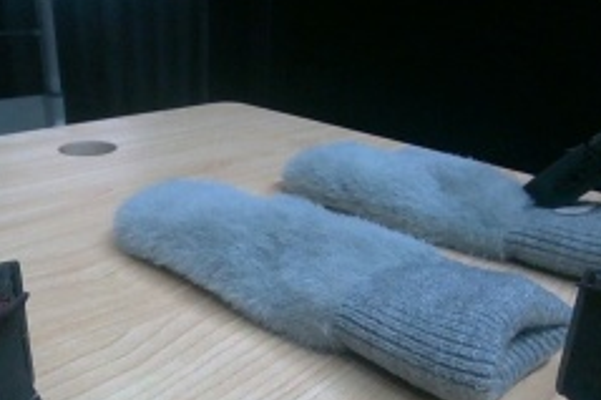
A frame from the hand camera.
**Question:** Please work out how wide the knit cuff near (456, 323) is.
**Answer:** Approximately 7.2 centimetres

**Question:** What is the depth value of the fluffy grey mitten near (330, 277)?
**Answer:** Approximately 23.0 centimetres

